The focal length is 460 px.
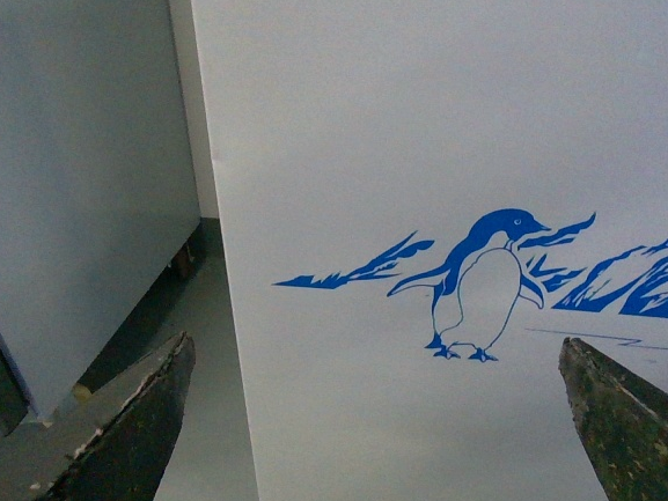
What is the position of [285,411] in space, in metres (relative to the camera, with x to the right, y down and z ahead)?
(-0.045, 0.150, 0.430)

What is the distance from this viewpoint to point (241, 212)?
324 millimetres

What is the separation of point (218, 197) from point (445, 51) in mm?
171

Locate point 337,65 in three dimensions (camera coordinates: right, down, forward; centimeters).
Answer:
(0.2, -10.4, 26.0)

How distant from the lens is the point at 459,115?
0.27m

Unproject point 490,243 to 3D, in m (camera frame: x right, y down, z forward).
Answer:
(0.104, -0.005, 0.306)

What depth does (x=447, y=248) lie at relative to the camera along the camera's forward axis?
0.31 m

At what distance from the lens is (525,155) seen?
27.2cm

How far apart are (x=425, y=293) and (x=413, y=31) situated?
17.5 centimetres

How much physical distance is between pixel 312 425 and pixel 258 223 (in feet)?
0.71

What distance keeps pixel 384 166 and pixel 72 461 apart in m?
0.25

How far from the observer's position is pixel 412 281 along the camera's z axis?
33.3cm

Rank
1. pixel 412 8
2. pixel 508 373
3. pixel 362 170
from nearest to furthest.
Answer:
1. pixel 412 8
2. pixel 362 170
3. pixel 508 373

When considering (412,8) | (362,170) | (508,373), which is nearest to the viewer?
(412,8)

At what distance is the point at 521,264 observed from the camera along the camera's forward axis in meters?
0.31

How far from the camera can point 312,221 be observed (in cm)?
31.9

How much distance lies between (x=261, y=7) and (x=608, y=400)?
24.7 cm

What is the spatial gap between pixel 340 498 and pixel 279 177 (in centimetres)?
37.3

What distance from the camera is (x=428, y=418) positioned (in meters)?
0.41

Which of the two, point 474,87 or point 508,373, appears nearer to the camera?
point 474,87

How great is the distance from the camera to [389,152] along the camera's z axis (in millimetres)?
282

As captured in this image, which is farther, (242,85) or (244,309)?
(244,309)
